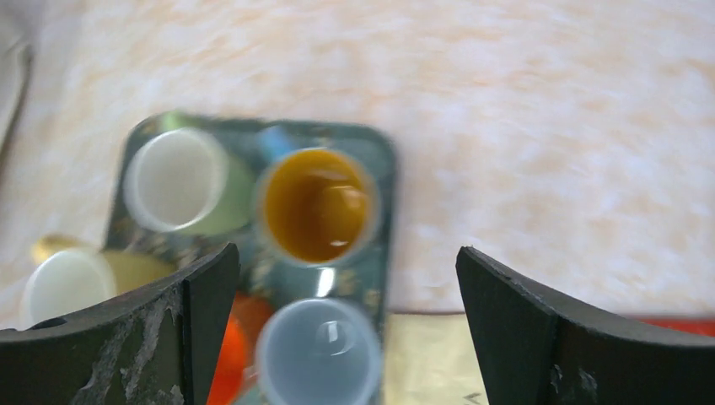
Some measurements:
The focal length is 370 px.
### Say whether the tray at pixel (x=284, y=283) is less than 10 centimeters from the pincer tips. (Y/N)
N

